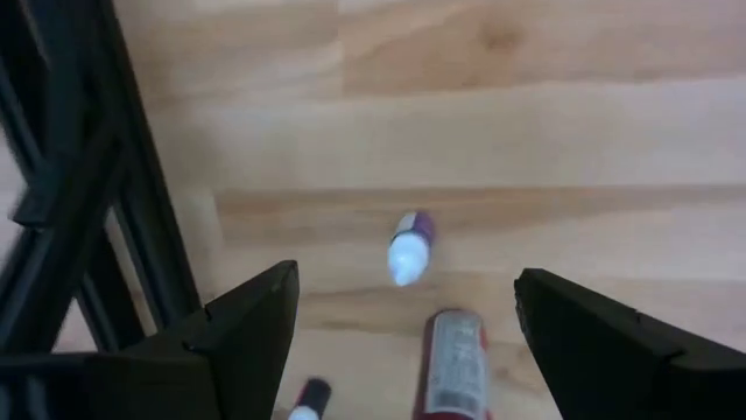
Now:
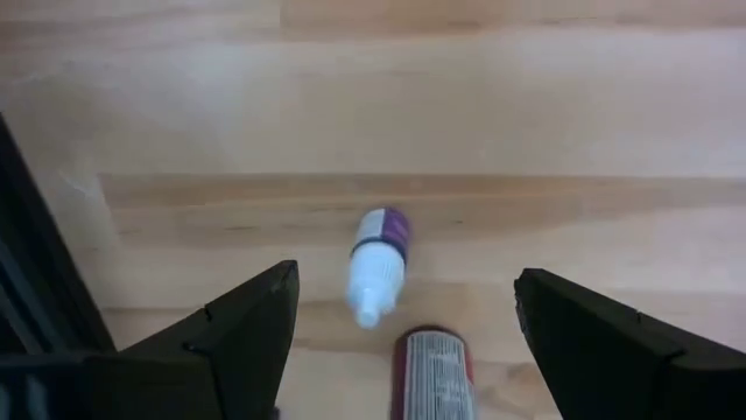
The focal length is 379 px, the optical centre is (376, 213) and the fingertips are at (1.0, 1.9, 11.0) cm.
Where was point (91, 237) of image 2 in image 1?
[204, 239]
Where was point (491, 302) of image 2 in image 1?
[501, 287]
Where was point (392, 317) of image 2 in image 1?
[422, 301]
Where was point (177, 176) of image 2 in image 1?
[268, 192]
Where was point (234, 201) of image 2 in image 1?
[307, 208]
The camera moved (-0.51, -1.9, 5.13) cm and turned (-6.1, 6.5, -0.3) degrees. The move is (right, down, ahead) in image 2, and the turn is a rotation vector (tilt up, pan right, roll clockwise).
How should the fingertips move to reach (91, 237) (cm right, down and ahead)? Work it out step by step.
Match in image 1: (204, 239)
Lens distortion: small
Corrected for the turn = (204, 239) rotated by (6.1, -6.5, 0.3) degrees = (149, 198)
Disparity in x = 149 - 91 = 58 px
Pixels from centre = 149 - 376 = -227 px
Depth = (focal length × move right - pixels from centre × move ahead) / disparity = (379 × (-0.51) - (-227) × 5.13) / 58 = (-193.29 - (-1164.51)) / 58 = 971.22 / 58 = 16.7 cm
Right of the camera = (x - centre x) × depth / focal length = (91 - 376) × 16.7 / 379 = -12.6 cm
Down from the camera = (y - centre y) × depth / focal length = (237 - 213) × 16.7 / 379 = 1.1 cm
Offset = (right, down, depth) - fingertips = (-12.6, 1.1, 16.7) - (1.0, 1.9, 11.0) = (-13.6, -0.8, 5.7) cm
Between the fingers? no
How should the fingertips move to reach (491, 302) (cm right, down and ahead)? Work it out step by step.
Match in image 1: (501, 287)
Lens distortion: small
Corrected for the turn = (501, 287) rotated by (6.1, -6.5, 0.3) degrees = (453, 245)
Disparity in y = 245 - 302 = -57 px
Pixels from centre = 245 - 213 = 32 px
Depth = (focal length × move down - pixels from centre × move ahead) / disparity = (379 × (-1.9) - 32 × 5.13) / (-57) = (-720.1 - 164.16) / (-57) = -884.26 / (-57) = 15.5 cm
Right of the camera = (x - centre x) × depth / focal length = (491 - 376) × 15.5 / 379 = 4.7 cm
Down from the camera = (y - centre y) × depth / focal length = (302 - 213) × 15.5 / 379 = 3.6 cm
Offset = (right, down, depth) - fingertips = (4.7, 3.6, 15.5) - (1.0, 1.9, 11.0) = (3.7, 1.7, 4.5) cm
Between the fingers? no
